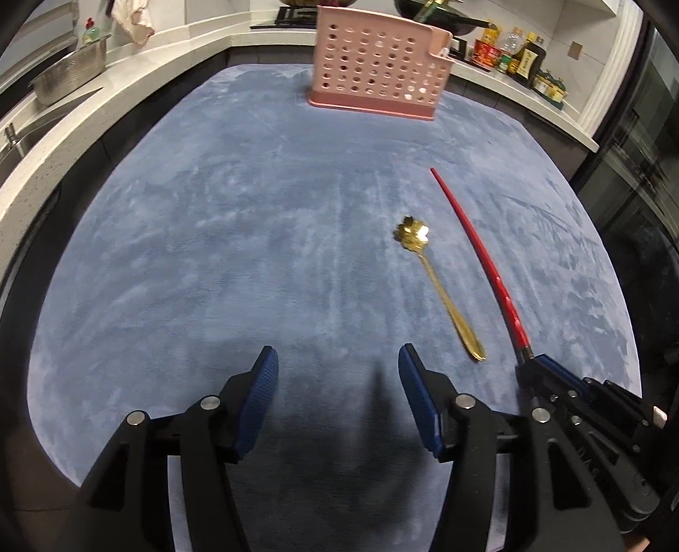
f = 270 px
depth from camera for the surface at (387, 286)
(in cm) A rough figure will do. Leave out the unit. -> 18
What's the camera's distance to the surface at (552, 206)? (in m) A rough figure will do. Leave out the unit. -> 0.29
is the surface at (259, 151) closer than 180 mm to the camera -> No.
